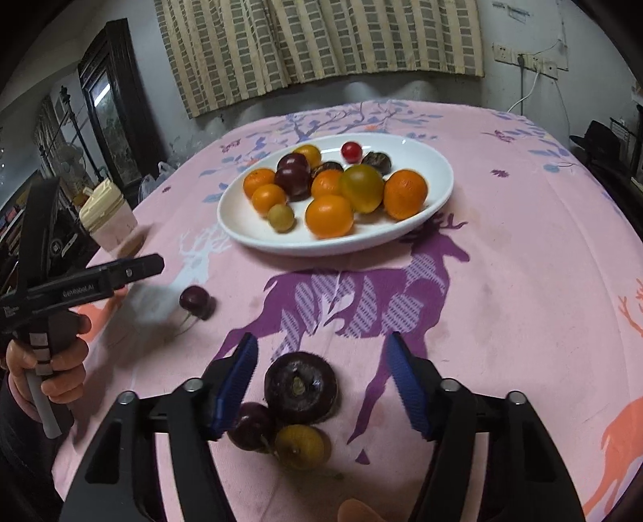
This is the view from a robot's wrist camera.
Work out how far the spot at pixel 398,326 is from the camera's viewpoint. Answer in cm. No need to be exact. 15 centimetres
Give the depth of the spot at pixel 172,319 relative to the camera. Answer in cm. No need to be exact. 20 centimetres
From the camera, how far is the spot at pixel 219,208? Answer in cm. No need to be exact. 24 centimetres
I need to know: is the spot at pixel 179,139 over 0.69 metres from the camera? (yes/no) Yes
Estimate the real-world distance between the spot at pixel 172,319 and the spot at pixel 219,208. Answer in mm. 125 millimetres
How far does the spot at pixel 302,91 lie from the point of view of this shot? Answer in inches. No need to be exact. 35 inches
